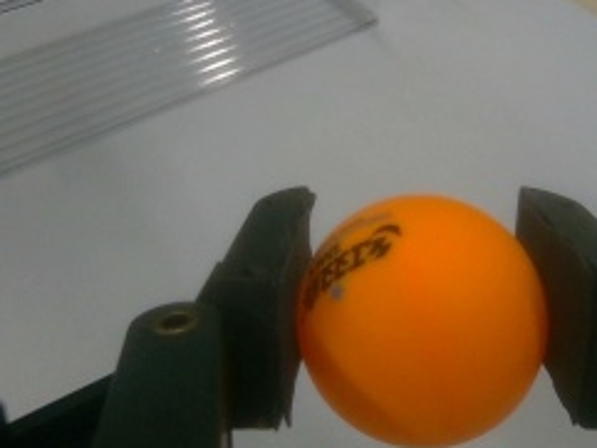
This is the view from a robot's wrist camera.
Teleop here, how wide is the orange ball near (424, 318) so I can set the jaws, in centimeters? 3.6 cm wide.
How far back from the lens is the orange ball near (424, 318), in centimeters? Close to 6.9 cm.
